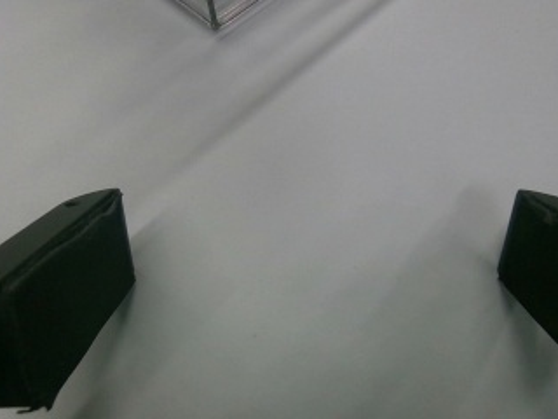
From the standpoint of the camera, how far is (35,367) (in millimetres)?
59

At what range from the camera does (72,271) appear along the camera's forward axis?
0.217 ft

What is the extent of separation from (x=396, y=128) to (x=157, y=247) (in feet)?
0.254

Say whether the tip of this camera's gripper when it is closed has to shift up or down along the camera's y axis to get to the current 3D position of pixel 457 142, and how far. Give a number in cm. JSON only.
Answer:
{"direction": "up", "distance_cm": 2.2}

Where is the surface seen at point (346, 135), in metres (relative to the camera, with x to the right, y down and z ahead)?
(0.020, -0.022, 0.114)

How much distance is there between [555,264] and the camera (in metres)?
0.070

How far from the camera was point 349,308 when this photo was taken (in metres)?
0.095

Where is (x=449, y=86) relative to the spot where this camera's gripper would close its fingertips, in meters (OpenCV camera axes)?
(0.041, -0.042, 0.009)

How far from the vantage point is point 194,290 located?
97mm

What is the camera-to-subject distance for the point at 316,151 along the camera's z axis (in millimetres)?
112

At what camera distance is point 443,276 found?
0.097m

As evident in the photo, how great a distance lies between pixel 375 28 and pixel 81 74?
0.100 metres

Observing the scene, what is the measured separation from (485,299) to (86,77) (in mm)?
135

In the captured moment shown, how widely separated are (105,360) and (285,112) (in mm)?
83

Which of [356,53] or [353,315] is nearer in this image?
[353,315]

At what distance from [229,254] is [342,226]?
0.031 meters

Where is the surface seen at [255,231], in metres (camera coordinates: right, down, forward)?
(-0.006, 0.006, 0.103)

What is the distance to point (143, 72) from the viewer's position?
12.4 centimetres

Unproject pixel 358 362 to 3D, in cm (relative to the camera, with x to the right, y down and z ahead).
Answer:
(1.9, 3.6, 9.0)

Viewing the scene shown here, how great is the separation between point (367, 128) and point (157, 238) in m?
0.069

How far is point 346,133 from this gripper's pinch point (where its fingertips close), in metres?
0.026

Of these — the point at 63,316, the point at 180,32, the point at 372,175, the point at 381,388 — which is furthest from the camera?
the point at 180,32

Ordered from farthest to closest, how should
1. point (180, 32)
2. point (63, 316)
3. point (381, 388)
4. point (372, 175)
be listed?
point (180, 32) > point (372, 175) > point (381, 388) > point (63, 316)

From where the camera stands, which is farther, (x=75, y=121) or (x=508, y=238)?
(x=75, y=121)

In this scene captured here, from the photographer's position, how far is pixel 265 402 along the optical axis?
0.286ft

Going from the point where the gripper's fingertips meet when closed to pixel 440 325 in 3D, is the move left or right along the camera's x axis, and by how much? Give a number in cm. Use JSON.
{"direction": "right", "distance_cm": 2.7}
